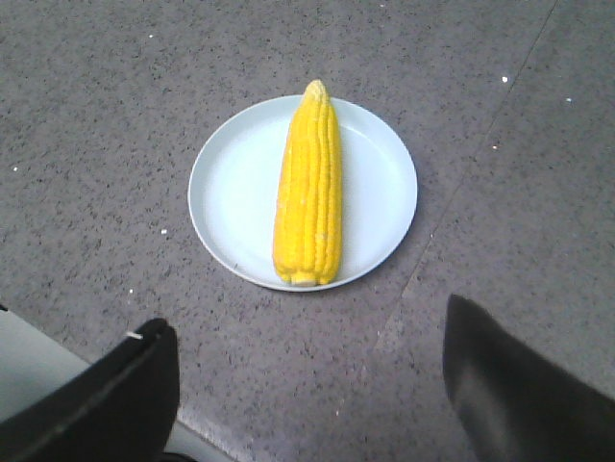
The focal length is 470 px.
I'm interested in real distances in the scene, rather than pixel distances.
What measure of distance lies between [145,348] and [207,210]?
293mm

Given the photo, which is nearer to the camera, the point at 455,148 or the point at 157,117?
the point at 455,148

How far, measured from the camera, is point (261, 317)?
35.2cm

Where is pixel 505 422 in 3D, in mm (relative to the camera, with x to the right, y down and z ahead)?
(37, 37, 88)

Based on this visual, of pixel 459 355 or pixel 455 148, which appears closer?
pixel 459 355

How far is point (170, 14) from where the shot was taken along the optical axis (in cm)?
50.0

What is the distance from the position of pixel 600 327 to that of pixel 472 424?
296 mm

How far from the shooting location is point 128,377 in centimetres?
8.8

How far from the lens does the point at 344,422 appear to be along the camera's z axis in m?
0.318

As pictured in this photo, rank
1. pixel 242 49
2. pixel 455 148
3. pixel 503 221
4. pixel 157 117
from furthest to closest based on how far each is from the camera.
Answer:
pixel 242 49, pixel 157 117, pixel 455 148, pixel 503 221

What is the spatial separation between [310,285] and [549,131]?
0.843 feet

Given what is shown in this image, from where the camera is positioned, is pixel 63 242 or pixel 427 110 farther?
pixel 427 110

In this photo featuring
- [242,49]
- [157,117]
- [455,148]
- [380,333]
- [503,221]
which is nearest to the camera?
[380,333]

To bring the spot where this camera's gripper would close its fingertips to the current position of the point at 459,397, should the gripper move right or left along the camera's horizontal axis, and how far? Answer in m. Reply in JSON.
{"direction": "right", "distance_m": 0.033}

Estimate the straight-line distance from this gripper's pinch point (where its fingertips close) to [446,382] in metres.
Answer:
0.033

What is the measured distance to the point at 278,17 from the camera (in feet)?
1.620

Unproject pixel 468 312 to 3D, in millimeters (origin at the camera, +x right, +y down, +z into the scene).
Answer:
(39, 22, 112)

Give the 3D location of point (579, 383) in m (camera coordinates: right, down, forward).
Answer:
(0.047, 0.028, 0.081)

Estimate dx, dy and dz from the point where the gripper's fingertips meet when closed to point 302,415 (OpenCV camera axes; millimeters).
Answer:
(-5, 100, 205)

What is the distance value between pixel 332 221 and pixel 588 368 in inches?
7.95

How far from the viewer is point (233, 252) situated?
36.9 centimetres

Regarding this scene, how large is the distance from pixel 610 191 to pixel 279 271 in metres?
0.280

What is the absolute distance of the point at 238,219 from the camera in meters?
0.385

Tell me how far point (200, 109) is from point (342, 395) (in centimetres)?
28.1

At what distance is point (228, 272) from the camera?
1.211 feet

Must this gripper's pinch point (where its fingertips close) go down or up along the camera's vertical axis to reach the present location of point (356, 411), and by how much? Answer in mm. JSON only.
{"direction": "down", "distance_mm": 97}

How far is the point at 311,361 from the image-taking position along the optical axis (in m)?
0.337
